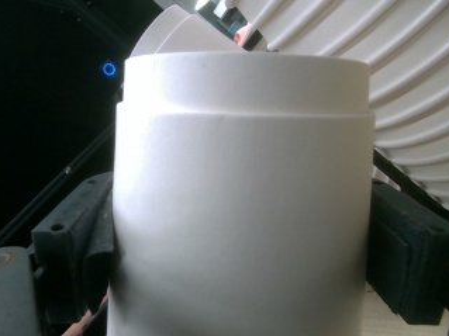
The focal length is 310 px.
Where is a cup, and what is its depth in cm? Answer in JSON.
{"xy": [241, 204], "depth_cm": 6.0}
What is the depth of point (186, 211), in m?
0.06
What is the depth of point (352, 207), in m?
0.07
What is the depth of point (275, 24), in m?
0.14
